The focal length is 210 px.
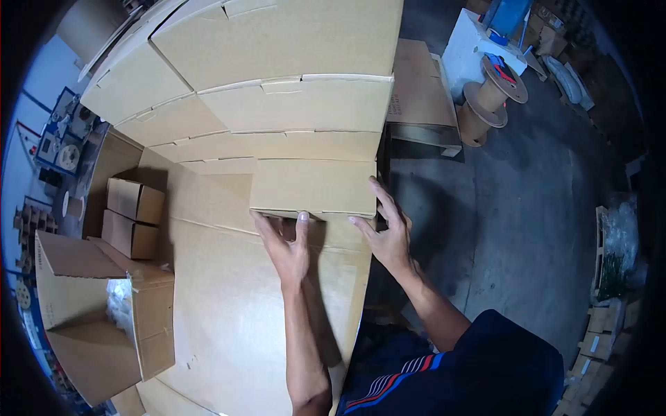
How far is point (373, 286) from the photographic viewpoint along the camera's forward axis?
4.388 ft

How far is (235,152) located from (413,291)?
1.380 feet

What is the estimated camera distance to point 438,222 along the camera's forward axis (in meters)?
1.191

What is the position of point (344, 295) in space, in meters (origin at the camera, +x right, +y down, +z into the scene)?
(0.034, 0.174, 0.401)

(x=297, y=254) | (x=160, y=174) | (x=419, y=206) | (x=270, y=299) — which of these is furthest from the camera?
(x=419, y=206)

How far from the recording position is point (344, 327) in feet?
1.285

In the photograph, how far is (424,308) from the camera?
1.077 ft

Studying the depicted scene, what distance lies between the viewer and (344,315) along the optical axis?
1.298ft

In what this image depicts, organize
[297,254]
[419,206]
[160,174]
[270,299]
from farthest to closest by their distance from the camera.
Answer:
[419,206] > [160,174] > [270,299] > [297,254]

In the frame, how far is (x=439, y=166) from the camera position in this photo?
1248 millimetres

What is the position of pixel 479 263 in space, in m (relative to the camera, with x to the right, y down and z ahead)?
(1.001, 0.363, 1.117)

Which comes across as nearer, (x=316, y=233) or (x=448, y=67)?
(x=316, y=233)

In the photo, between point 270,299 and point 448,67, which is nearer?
point 270,299

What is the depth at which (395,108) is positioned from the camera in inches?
39.75

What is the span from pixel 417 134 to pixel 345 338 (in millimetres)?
1072

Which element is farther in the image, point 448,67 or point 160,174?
point 448,67

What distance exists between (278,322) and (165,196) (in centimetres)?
45.8

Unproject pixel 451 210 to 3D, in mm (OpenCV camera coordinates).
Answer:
(773, 11, 1186)

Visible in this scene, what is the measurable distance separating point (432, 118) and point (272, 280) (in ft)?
3.678

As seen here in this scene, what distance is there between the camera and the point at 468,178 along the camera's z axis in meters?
1.210

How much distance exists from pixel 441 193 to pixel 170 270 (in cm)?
139.8

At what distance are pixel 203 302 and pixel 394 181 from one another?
3.816 ft

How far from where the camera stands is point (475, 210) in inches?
46.23
